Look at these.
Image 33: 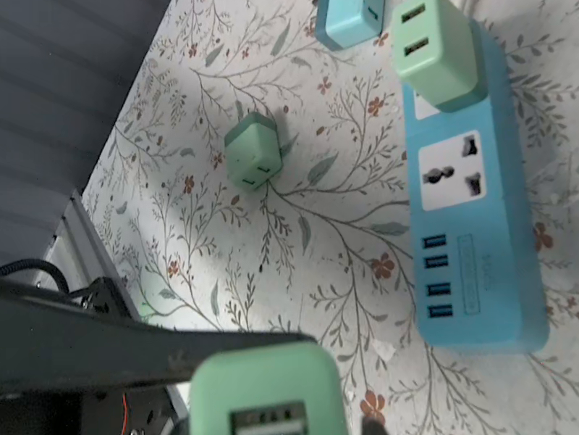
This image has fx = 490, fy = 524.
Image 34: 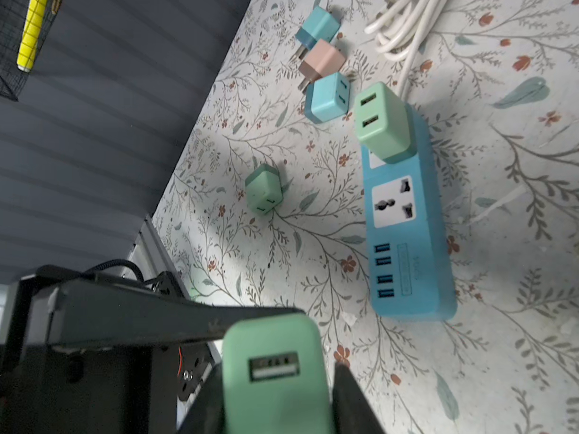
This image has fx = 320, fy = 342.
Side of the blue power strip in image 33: right.
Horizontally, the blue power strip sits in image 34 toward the right.
